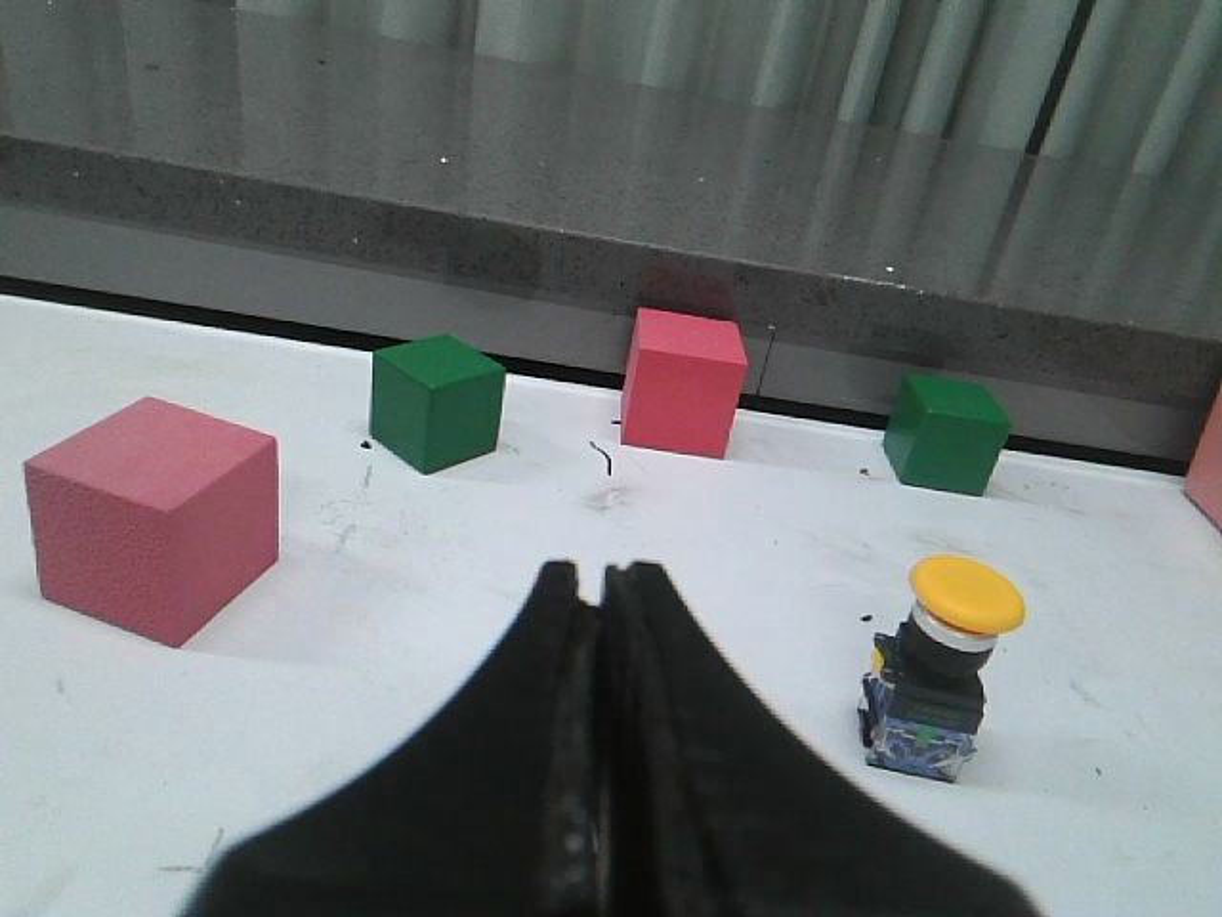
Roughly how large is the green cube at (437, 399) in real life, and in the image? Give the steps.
Real size ~ 7.0 cm
Edge pixels: (434, 471), (440, 337)
Size in the image = sqrt((440 - 434)**2 + (471 - 337)**2) = 134 px
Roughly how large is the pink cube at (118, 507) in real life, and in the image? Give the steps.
Real size ~ 9.4 cm
Edge pixels: (25, 477), (275, 558)
Size in the image = sqrt((275 - 25)**2 + (558 - 477)**2) = 263 px
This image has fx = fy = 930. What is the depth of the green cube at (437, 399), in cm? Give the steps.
Distance = focal length * real size / size in the image = 930 * 7.0 / 134 = 48.6 cm
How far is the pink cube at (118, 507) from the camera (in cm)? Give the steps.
Distance = focal length * real size / size in the image = 930 * 9.4 / 263 = 33.2 cm
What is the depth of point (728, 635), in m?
0.393
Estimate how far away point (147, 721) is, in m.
0.307
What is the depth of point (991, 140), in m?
1.136
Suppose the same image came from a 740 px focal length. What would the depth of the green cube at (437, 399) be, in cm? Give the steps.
Distance = focal length * real size / size in the image = 740 * 7.0 / 134 = 38.7 cm
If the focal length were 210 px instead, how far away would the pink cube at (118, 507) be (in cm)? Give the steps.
Distance = focal length * real size / size in the image = 210 * 9.4 / 263 = 7.5 cm
